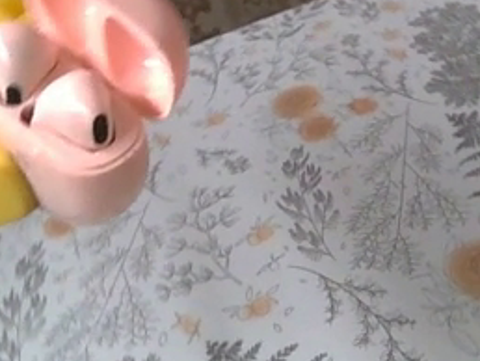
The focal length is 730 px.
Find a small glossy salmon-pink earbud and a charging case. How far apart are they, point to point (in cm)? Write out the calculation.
Small glossy salmon-pink earbud: pixel (71, 108), depth ≈ 13.6 cm
Charging case: pixel (108, 25), depth ≈ 14.4 cm
Offset in the image plane ≈ 1.7 cm
Depth offset = 14.4 - 13.6 = 0.8 cm
Total distance = √(offset in the image plane² + depth offset²) = √(1.7² + 0.8²) = 1.9 cm
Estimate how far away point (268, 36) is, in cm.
67.2
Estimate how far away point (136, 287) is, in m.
0.469
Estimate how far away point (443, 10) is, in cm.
62.5
